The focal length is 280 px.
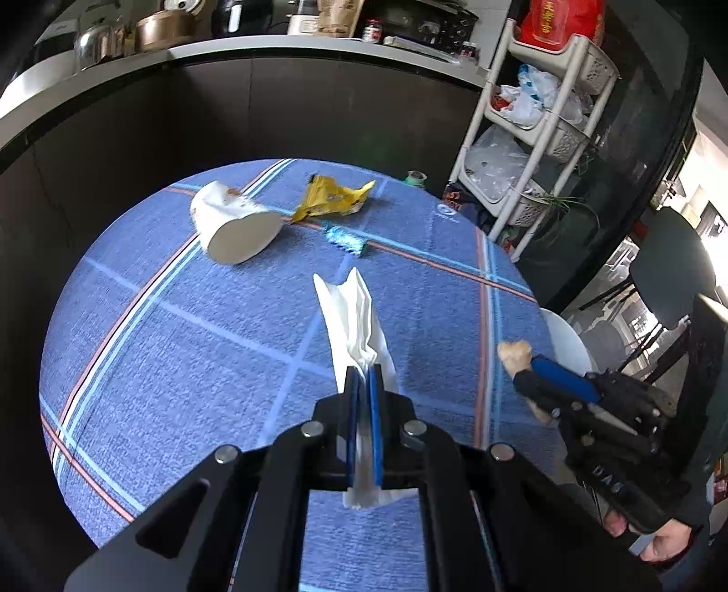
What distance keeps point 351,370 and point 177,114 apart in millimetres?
1108

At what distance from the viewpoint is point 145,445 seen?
0.129 metres

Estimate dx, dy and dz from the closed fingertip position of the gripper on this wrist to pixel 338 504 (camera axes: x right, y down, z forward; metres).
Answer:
(-0.016, 0.090, 0.010)

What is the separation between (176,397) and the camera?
15.8cm

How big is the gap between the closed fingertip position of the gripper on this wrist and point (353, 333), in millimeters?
21

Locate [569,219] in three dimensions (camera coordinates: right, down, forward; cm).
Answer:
(69.6, -28.3, 73.2)

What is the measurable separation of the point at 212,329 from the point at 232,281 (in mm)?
52

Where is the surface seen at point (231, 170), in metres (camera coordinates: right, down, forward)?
(-0.199, -0.198, 0.351)

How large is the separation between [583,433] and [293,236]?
299mm

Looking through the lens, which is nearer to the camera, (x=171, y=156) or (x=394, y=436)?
(x=394, y=436)

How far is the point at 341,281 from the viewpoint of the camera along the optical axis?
0.257 m

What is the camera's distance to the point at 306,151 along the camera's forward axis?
3.139 feet

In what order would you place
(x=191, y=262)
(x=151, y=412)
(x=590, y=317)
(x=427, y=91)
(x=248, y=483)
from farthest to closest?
(x=590, y=317), (x=427, y=91), (x=191, y=262), (x=151, y=412), (x=248, y=483)

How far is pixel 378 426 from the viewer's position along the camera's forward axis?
8.2 centimetres

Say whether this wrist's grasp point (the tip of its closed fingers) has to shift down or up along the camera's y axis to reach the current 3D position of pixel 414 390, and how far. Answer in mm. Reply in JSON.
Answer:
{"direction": "down", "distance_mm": 31}

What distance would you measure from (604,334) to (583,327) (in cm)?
25.1

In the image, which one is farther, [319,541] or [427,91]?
[427,91]

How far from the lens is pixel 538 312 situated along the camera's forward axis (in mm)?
285

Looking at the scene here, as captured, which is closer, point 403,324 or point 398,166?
point 403,324

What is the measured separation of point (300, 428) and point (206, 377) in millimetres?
135

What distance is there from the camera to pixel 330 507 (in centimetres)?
13.9

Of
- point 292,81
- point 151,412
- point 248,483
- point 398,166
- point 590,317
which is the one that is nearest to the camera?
point 248,483

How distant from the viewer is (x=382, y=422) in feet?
0.272

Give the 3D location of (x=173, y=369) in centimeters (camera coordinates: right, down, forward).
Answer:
(-14.4, 5.0, 17.0)

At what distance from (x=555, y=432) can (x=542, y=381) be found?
106mm

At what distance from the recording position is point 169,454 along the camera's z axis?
132 mm

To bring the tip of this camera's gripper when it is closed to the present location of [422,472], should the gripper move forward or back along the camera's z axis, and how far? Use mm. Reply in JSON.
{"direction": "back", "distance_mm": 65}
